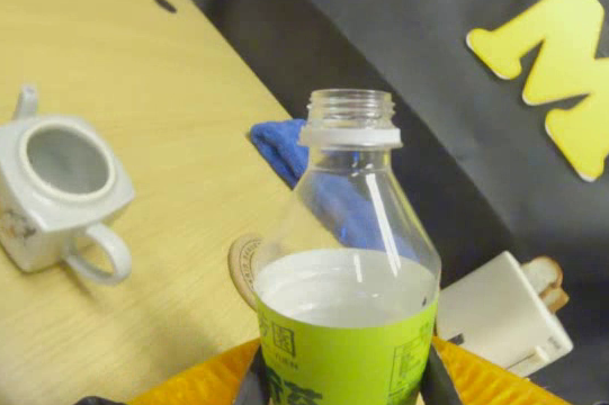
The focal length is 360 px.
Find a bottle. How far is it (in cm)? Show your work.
Pixel: (345, 262)
Opposite edges: (254, 286), (438, 286)
Size in pixels = 438 - 254 = 184 px
Physical size ≈ 5.4 cm
Depth = focal length × physical size / size in pixels = 360 × 5.4 / 184 = 10.6 cm
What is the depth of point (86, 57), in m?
0.29
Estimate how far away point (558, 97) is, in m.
0.56
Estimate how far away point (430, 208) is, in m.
0.64
